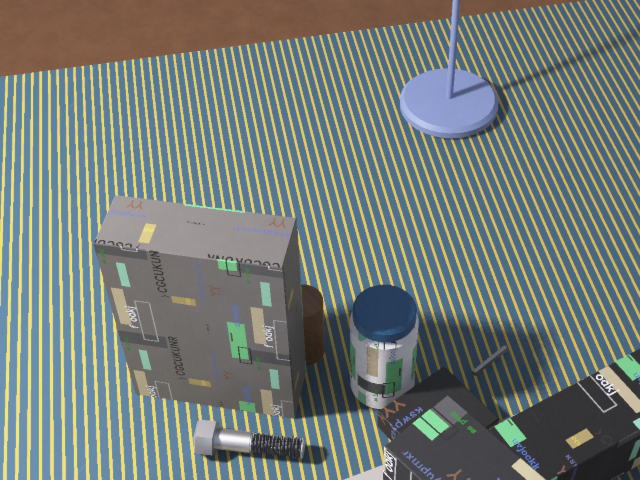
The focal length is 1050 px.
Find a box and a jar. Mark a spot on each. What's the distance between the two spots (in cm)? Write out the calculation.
Box: at (206, 303), depth ≈ 90.2 cm
Jar: at (383, 344), depth ≈ 93.9 cm
Offset in the image plane ≈ 15.9 cm
Depth offset = 93.9 - 90.2 = 3.7 cm
Total distance = √(offset in the image plane² + depth offset²) = √(15.9² + 3.7²) = 16.3 cm
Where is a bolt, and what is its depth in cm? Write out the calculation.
Location: (243, 441)
Opposite edges: (194, 437), (304, 441)
Span in pixels = √((304 - 194)² + (441 - 437)²) = 110 px
Real span ≈ 10.2 cm
Distance = focal length × real span / span in pixels = 1050 × 10.2 / 110 = 97.4 cm
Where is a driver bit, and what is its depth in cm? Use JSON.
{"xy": [489, 360], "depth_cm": 104.7}
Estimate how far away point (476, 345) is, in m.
1.067
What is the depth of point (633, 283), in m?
1.116
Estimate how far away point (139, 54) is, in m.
2.571
